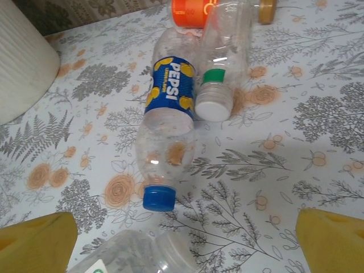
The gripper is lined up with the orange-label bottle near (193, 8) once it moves 16 mm right and 105 mm up.
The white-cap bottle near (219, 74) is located 185 mm from the end effector's fingertips.
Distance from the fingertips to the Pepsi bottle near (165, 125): 130 mm.
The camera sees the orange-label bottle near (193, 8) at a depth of 326 mm.
